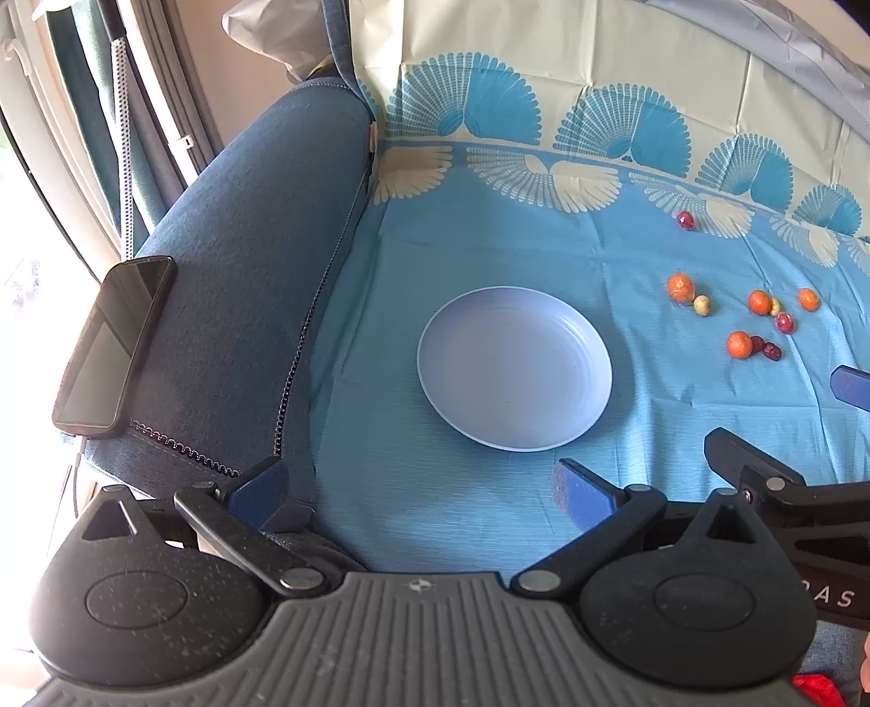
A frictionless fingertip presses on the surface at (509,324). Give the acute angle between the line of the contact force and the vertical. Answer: approx. 5°
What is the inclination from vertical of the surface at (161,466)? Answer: approx. 50°
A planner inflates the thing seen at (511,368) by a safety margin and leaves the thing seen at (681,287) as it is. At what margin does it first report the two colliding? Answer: approx. 5.9 inches
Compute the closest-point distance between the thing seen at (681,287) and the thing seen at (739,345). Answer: approx. 2.8 inches
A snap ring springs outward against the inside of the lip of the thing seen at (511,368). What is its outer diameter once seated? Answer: approx. 7.2 inches
